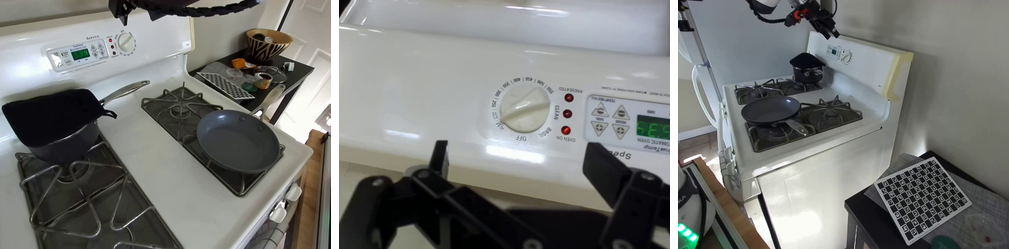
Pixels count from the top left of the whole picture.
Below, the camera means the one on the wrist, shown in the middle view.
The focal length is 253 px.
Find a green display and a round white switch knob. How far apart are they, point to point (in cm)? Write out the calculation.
Green display: pixel (661, 128), depth ≈ 25.3 cm
Round white switch knob: pixel (525, 109), depth ≈ 25.5 cm
Difference across the image ≈ 13.6 cm
Depth difference = 25.5 - 25.3 = 0.2 cm
Distance = √(difference across the image² + depth difference²) = √(13.6² + 0.2²) = 13.6 cm
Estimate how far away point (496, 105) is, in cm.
27.5
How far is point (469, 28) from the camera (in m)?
0.389
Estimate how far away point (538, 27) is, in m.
0.375
